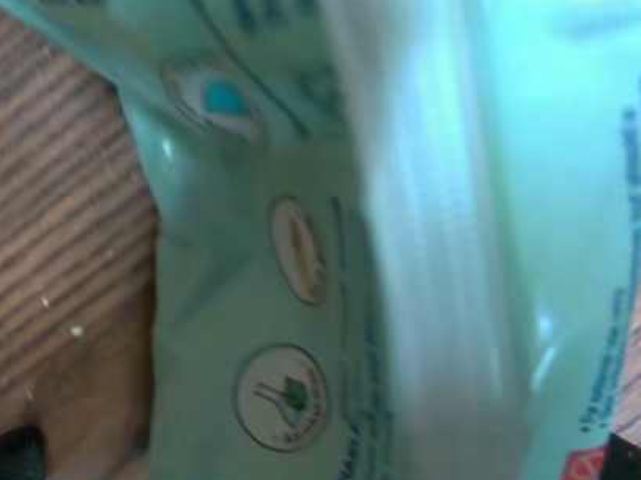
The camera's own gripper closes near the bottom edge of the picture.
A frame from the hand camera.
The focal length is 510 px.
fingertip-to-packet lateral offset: right: 0.4 inches
